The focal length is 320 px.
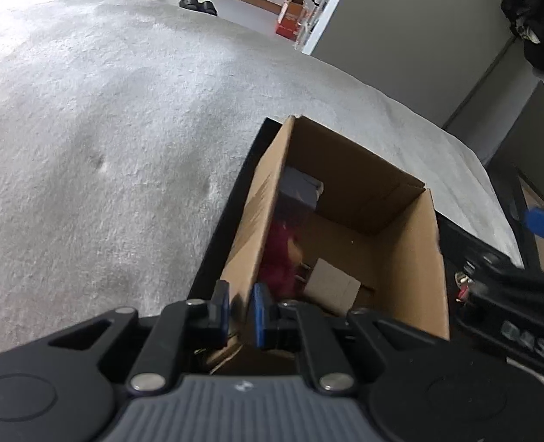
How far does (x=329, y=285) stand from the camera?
261 millimetres

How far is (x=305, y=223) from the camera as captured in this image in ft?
1.032

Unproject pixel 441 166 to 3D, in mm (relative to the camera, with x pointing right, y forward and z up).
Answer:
(361, 606, 112)

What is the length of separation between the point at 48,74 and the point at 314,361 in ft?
1.450

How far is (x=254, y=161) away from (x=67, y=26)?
436 millimetres

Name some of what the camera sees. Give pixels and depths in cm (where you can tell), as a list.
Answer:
- open cardboard box [398, 251]: 29.4 cm
- grey block [301, 184]: 28.3 cm
- pale plug-like block [333, 284]: 26.4 cm
- grey blanket [74, 139]: 27.0 cm
- dark red toy [279, 253]: 23.2 cm
- black tray [459, 243]

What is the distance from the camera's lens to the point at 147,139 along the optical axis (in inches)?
12.14

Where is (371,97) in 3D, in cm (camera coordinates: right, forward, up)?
(22.9, 66.4, 27.6)

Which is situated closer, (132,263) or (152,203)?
(132,263)

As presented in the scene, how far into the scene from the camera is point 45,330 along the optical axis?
174 millimetres

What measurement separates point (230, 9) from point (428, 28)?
143.5 cm

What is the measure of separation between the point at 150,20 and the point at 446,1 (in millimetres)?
1456

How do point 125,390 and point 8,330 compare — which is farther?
point 8,330

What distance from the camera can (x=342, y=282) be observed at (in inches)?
10.56

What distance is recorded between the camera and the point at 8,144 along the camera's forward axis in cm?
23.1

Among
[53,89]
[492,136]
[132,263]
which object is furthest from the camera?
[492,136]

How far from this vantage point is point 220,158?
33.6cm

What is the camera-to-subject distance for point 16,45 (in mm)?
317
